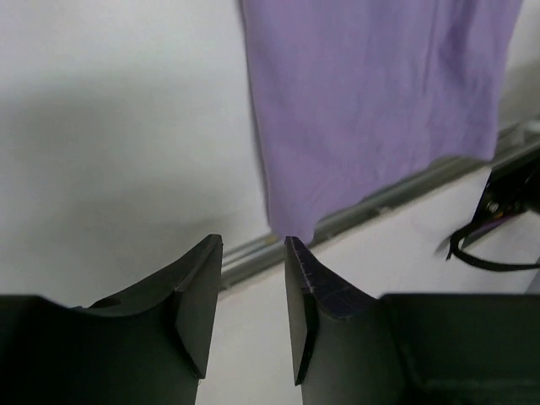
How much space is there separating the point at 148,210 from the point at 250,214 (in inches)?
2.50

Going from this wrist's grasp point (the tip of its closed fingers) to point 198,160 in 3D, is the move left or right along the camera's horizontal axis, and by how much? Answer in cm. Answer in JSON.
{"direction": "left", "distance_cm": 2.8}

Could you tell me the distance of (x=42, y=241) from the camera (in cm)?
14.9

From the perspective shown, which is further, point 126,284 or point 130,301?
point 126,284

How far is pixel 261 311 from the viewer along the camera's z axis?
26.2cm

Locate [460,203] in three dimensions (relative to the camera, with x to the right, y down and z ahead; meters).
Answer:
(0.207, -0.002, 0.345)

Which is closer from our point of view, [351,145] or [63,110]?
[63,110]

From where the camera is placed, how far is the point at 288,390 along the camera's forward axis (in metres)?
0.370

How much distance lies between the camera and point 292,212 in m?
0.209

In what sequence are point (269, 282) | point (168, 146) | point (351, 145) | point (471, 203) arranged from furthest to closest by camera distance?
point (471, 203) > point (269, 282) > point (351, 145) > point (168, 146)

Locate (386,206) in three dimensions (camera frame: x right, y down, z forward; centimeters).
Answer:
(10.7, 0.1, 28.7)

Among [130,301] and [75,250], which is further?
[75,250]

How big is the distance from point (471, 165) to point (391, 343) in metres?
0.360

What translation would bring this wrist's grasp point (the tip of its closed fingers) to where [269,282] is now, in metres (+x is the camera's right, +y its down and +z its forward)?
(0.010, 0.040, 0.097)

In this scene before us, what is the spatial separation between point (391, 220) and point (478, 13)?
163 mm

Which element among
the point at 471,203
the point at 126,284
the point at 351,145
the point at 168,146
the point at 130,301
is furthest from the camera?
the point at 471,203

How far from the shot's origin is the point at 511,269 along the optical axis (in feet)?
1.033

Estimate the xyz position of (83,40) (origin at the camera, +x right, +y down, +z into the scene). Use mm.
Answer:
(-66, -61, 121)

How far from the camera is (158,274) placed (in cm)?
9.7

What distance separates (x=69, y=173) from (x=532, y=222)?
0.650 m

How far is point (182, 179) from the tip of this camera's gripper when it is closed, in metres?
0.051

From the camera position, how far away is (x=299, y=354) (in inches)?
3.66

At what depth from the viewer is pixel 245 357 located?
28.4cm

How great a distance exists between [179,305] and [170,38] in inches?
4.27

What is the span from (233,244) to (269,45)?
117 millimetres

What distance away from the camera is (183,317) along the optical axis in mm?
86

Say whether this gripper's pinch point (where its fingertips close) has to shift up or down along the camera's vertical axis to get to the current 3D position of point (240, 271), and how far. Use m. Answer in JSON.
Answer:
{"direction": "down", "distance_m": 0.028}
